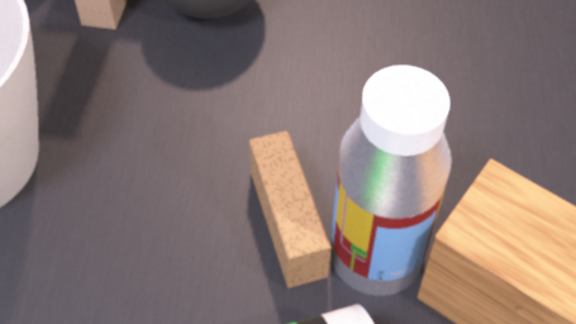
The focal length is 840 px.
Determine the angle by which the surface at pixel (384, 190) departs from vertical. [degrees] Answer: 20
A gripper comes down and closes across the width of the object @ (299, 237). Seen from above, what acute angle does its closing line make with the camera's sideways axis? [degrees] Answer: 17
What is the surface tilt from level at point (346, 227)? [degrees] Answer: 90
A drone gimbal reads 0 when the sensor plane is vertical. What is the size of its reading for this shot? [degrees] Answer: 56
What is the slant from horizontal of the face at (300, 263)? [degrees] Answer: 90
